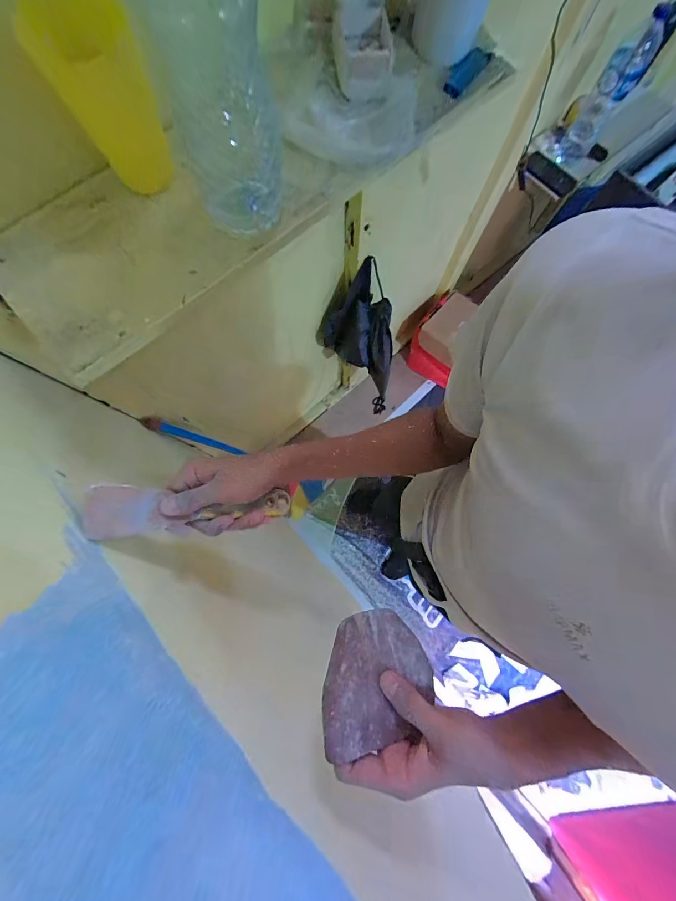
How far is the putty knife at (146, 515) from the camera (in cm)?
33.6
